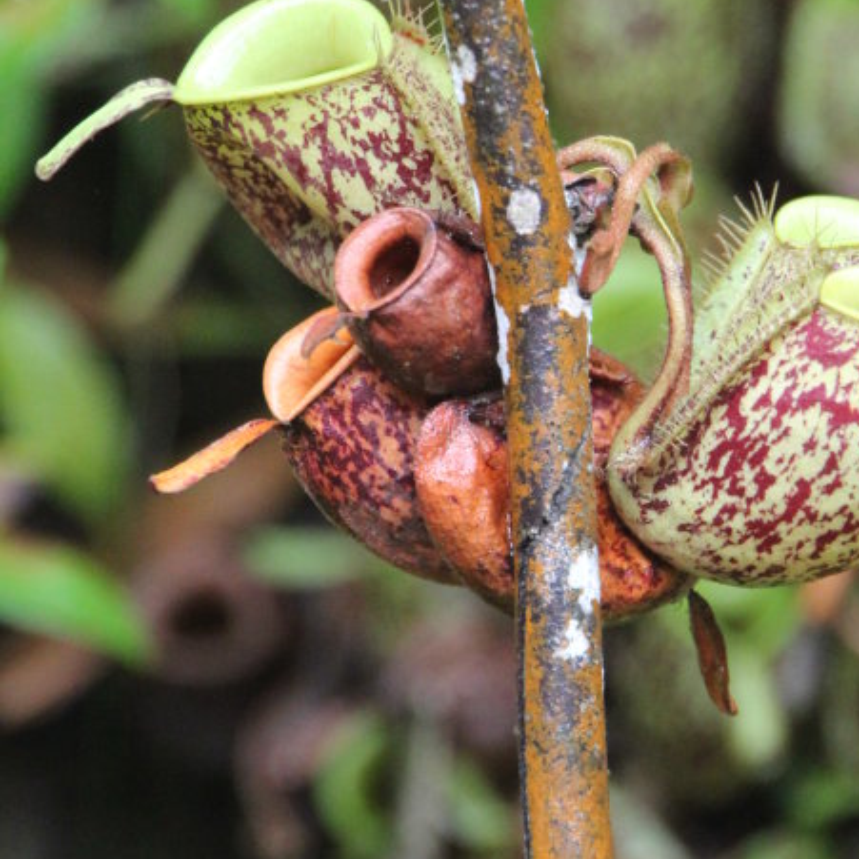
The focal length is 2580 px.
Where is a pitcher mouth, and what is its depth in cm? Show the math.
Position in the image: (284, 48)
Opposite edges: (178, 80), (385, 19)
Size in pixels = sqrt((385 - 178)**2 + (80 - 19)**2) = 216 px
True size ~ 2.9 cm
Depth = focal length * true size / size in pixels = 2580 * 2.9 / 216 = 34.6 cm
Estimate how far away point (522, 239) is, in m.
0.31
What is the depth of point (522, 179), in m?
0.31
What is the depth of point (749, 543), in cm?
33.8
